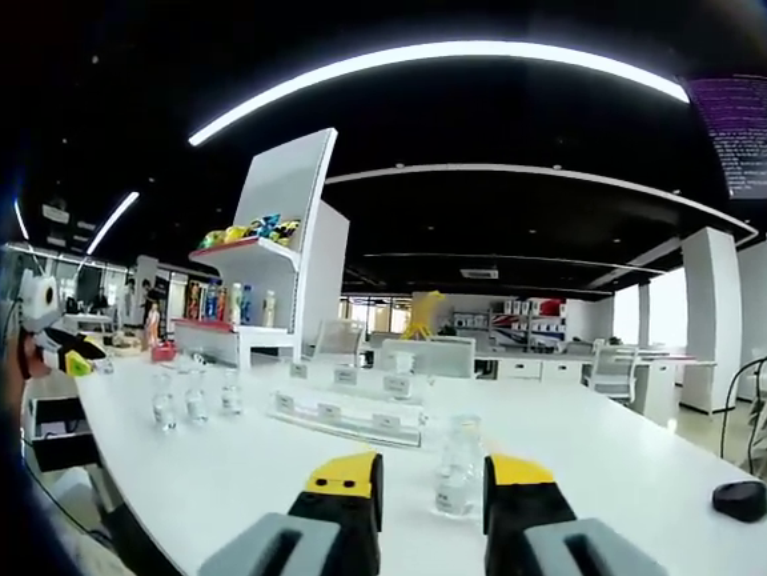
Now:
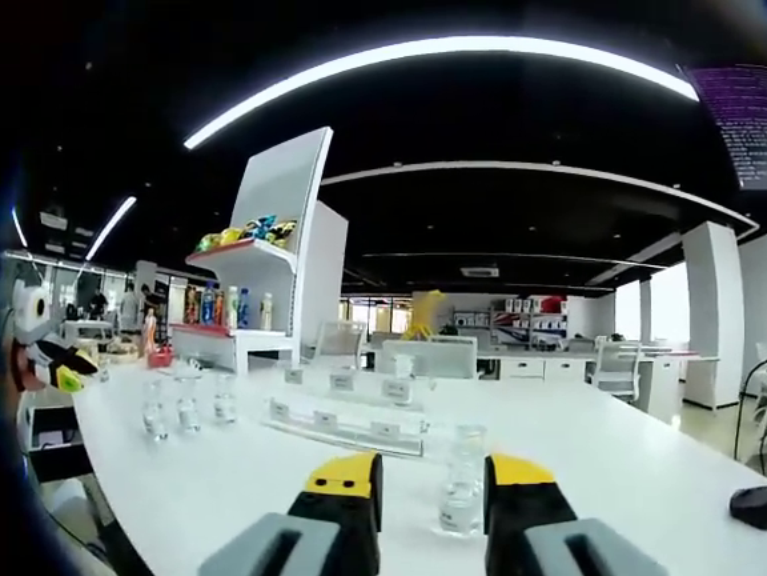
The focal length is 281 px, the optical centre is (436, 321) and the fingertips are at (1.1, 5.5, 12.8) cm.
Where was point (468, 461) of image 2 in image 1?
[463, 444]
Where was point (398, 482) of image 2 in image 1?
[398, 469]
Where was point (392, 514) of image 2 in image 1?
[392, 498]
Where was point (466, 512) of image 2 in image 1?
[461, 493]
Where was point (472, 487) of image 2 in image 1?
[466, 470]
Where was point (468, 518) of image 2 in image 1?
[462, 499]
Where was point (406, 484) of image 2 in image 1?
[406, 472]
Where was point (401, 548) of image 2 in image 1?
[400, 530]
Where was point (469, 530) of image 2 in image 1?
[464, 511]
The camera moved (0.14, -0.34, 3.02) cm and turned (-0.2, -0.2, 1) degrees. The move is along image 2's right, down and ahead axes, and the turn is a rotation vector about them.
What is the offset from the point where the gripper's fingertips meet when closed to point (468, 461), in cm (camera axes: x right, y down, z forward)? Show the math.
Match in image 1: (463, 444)
Lens distortion: too large to triangulate
Estimated depth ≈ 24.3 cm
Right of the camera ≈ 3.1 cm
Down from the camera ≈ 13.3 cm
Offset = (right, down, depth) - fingertips = (3.1, 13.3, 24.3) - (1.1, 5.5, 12.8) = (2.0, 7.8, 11.5) cm
Would closing now pinch that exact spot? no
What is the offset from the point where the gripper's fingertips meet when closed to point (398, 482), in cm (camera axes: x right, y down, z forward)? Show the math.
Match in image 1: (398, 469)
Lens distortion: too large to triangulate
Estimated depth ≈ 32.7 cm
Right of the camera ≈ -5.0 cm
Down from the camera ≈ 21.4 cm
Offset = (right, down, depth) - fingertips = (-5.0, 21.4, 32.7) - (1.1, 5.5, 12.8) = (-6.1, 15.9, 19.9) cm
Would closing now pinch that exact spot? no
